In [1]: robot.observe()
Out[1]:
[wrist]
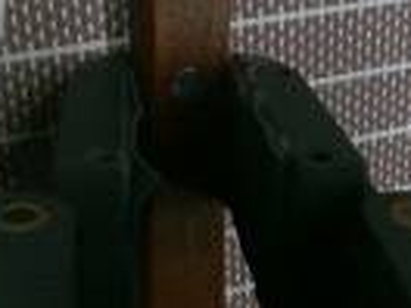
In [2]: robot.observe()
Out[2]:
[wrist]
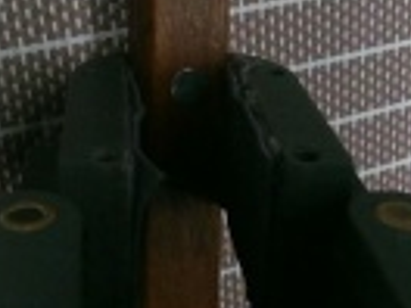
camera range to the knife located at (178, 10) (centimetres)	8.4
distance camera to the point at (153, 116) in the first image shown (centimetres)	8.8
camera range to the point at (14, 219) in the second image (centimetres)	6.8
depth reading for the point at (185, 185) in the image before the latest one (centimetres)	9.3
